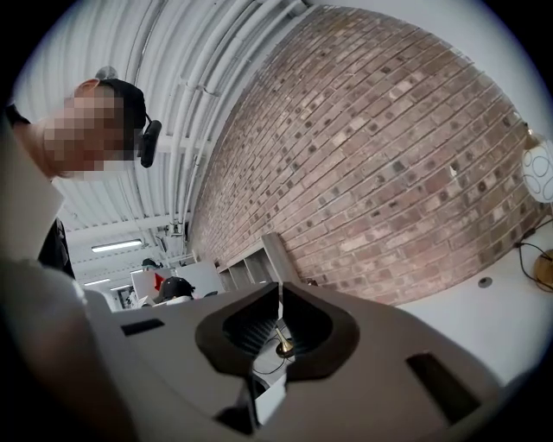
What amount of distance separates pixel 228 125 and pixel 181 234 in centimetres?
283.3

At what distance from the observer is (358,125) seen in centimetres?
41.4

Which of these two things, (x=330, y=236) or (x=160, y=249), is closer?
(x=330, y=236)

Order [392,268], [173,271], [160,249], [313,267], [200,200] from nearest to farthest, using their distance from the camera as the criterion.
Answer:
[392,268] → [313,267] → [173,271] → [200,200] → [160,249]

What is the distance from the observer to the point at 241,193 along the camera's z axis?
103.2cm

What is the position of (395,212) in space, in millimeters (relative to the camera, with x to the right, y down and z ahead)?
(426, -26, 385)

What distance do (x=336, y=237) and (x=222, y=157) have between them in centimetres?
128.5

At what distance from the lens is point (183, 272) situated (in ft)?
4.294

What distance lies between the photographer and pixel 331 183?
54.0 centimetres

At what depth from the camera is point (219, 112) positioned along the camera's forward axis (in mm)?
1052

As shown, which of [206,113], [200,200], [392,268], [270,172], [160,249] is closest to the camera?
[392,268]

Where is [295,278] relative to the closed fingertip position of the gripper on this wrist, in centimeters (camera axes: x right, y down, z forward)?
(9.9, 27.9, 59.6)

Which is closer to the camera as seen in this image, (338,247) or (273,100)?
(338,247)

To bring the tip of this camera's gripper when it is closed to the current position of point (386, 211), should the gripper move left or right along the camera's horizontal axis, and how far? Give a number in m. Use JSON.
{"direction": "right", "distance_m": 0.408}

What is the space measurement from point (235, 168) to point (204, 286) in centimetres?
137.6

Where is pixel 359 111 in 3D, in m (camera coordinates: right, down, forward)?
(0.333, -0.446, 0.394)

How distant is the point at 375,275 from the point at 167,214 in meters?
3.657

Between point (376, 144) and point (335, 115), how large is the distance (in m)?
0.227

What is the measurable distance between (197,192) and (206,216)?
584mm

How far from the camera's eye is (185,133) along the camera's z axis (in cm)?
120.4

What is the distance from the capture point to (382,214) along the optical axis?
1.372 feet

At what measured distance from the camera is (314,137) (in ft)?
1.817

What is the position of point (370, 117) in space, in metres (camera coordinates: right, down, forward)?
(0.361, -0.405, 0.375)

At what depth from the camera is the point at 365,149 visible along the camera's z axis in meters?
0.421

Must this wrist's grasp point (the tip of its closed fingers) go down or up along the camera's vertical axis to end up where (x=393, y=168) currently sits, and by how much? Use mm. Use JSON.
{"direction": "up", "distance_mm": 239}

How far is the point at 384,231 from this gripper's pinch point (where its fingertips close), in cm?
51.6

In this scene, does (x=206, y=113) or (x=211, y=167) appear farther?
(x=211, y=167)
